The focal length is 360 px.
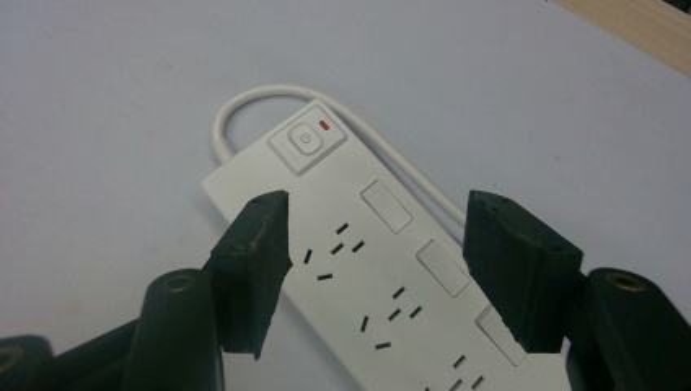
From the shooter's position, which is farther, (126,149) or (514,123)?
(514,123)

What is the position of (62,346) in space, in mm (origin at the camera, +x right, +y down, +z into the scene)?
(-147, 79, 184)

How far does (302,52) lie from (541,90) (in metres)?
0.171

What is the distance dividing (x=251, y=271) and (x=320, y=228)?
0.387ft

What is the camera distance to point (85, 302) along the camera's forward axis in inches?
7.51

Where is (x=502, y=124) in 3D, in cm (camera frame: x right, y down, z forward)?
(10.7, -4.8, 24.0)

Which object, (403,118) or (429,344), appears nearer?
(429,344)

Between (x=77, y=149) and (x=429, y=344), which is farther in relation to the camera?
(x=77, y=149)

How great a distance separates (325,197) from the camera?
0.630ft

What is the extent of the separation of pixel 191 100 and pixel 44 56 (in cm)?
10.3

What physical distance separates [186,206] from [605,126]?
0.929 feet

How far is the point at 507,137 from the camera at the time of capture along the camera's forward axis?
0.779 ft

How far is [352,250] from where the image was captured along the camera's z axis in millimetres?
185

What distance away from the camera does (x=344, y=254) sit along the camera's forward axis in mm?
184

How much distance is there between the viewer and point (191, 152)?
22.0 cm

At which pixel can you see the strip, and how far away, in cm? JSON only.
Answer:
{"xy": [383, 245], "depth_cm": 18.7}

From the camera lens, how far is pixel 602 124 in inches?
9.65

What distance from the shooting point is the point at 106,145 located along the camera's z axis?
218 mm

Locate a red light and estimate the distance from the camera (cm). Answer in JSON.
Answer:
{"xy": [325, 126], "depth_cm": 20.3}
